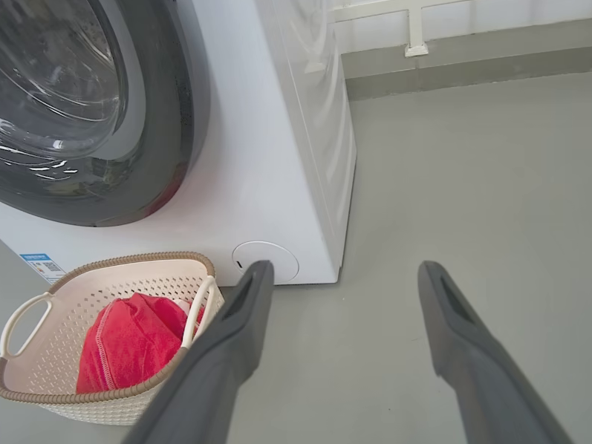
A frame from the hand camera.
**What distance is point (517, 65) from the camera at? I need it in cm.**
95 cm or so.

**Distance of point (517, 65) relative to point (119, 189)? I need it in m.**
The distance is about 1.05 m.

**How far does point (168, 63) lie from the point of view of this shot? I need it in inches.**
About 13 in.

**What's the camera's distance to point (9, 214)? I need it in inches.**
24 in from the camera.

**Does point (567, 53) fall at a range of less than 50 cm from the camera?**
nope

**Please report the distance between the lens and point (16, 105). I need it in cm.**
Somewhere near 49 cm.

